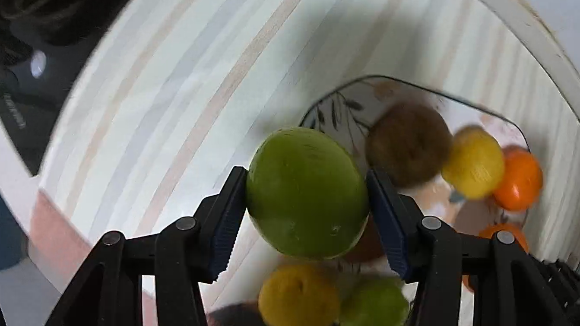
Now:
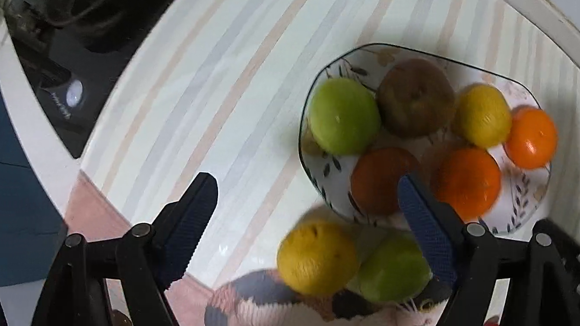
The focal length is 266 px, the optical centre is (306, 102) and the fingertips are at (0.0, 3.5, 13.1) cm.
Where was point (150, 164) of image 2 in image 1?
[115, 188]
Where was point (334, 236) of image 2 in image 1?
[319, 287]
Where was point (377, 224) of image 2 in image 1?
[360, 271]
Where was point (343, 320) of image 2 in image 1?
out of view
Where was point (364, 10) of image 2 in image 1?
[360, 28]
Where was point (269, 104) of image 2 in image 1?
[247, 133]
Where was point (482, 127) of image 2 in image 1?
[475, 182]
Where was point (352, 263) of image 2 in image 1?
[335, 310]
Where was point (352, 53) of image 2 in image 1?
[348, 86]
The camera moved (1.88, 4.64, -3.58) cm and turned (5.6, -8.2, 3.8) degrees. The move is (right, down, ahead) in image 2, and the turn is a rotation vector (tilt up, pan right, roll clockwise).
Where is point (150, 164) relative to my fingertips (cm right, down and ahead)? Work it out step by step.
Same point in image 1: (115, 188)
Lens distortion: too large to triangulate
Depth: about 23.3 cm
Right of the camera: about -16.0 cm
Down from the camera: about 6.4 cm
From the fingertips = (right, down, depth) - fingertips = (-16.0, 6.4, 23.3) - (0.0, 3.5, 13.1) = (-16.0, 2.9, 10.2) cm
Between the fingers? no
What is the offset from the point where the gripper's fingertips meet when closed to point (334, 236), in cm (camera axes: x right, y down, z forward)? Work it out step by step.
Same point in image 1: (319, 287)
Lens distortion: too large to triangulate
Depth: about 17.1 cm
Right of the camera: about 2.0 cm
Down from the camera: about 9.5 cm
From the fingertips = (right, down, depth) - fingertips = (2.0, 9.5, 17.1) - (0.0, 3.5, 13.1) = (2.0, 6.0, 4.0) cm
Between the fingers? no
